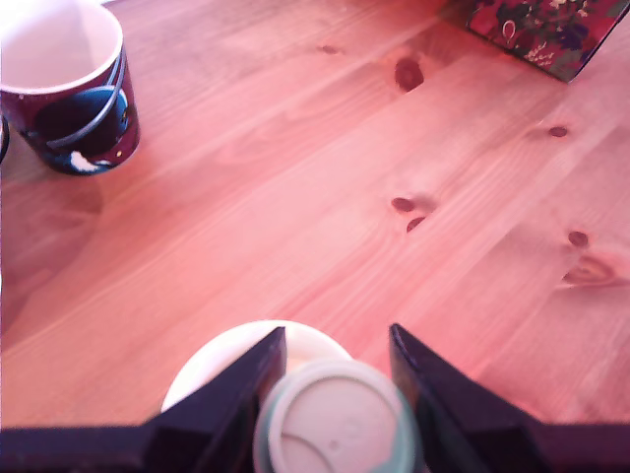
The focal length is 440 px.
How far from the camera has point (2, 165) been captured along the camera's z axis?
0.297m

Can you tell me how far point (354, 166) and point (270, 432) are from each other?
0.874 ft

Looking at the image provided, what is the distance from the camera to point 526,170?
0.352 meters

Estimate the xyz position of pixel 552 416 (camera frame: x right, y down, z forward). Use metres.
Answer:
(0.136, 0.102, 0.259)

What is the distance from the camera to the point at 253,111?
348 millimetres

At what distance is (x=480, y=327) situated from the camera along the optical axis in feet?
0.921

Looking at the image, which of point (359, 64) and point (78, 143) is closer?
point (78, 143)

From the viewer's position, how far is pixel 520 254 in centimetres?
31.2

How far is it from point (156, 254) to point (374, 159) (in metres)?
0.172

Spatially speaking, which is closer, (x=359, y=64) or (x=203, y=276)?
(x=203, y=276)

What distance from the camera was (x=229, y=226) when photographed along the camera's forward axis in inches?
11.61

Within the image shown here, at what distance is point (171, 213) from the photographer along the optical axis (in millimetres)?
294

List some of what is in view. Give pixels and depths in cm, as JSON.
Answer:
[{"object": "capsule", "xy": [335, 424], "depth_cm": 8.8}, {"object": "dark patterned mug", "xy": [69, 98], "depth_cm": 23.9}]

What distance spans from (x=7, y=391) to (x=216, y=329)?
0.358ft

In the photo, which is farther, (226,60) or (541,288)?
(226,60)

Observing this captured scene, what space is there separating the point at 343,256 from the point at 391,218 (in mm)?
48

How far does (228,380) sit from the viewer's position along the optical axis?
0.310 feet

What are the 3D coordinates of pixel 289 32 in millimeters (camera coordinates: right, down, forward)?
(-25, -187, 401)
